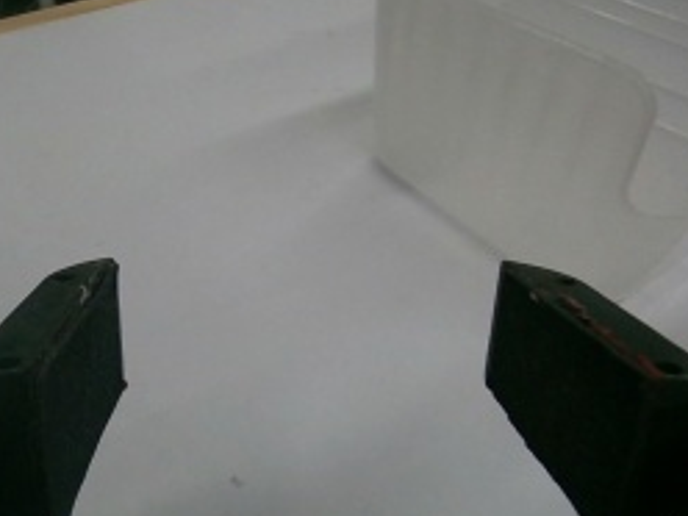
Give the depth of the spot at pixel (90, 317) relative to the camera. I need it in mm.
83 millimeters

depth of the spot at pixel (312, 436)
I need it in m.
0.191 meters

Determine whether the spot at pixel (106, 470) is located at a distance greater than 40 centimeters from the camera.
no

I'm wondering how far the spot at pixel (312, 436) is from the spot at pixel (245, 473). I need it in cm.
2.4 centimeters

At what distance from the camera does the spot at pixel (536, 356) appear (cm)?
9.5 centimeters

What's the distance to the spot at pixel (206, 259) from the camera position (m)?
0.242 meters

